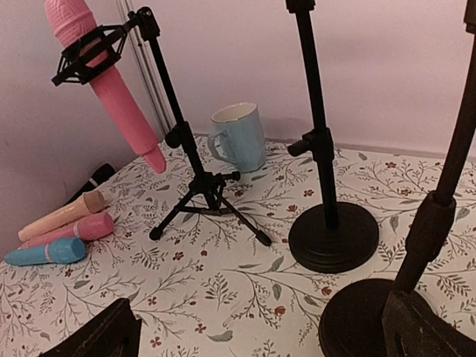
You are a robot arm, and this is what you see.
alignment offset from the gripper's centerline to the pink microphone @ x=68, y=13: 18.0 cm to the left, 12.4 cm up
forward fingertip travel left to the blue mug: 40.0 cm
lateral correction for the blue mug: Left
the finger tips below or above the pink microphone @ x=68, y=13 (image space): Below
